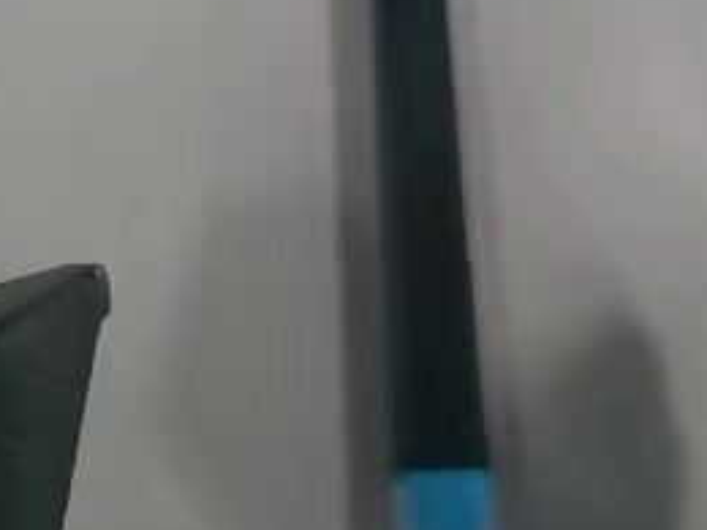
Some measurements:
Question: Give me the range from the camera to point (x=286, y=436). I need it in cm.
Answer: I'd estimate 12.0 centimeters.

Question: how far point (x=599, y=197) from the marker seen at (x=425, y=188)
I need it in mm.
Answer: Somewhere around 24 millimeters.

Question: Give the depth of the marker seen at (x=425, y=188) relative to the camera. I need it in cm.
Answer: The depth is 12.1 centimeters.

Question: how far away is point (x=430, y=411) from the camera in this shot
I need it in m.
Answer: 0.113 meters from the camera.

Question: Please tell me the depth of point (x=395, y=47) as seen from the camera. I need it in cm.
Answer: Roughly 12.8 centimeters from the viewpoint.

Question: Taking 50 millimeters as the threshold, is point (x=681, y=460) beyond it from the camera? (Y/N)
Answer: Y

